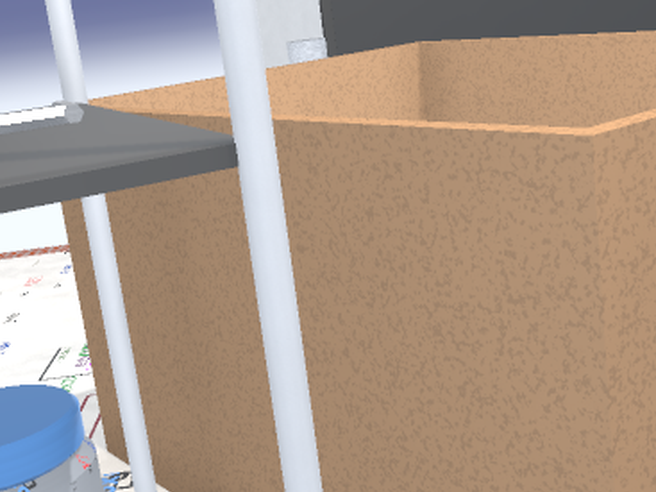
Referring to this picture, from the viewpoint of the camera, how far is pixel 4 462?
32.8 cm

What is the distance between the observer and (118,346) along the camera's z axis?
49.3 cm

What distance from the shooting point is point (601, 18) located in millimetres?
1007

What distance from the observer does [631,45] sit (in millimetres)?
607

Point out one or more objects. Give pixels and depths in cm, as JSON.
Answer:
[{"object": "hex key", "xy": [9, 122], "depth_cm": 36.8}]

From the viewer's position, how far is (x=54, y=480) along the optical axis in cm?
34.0
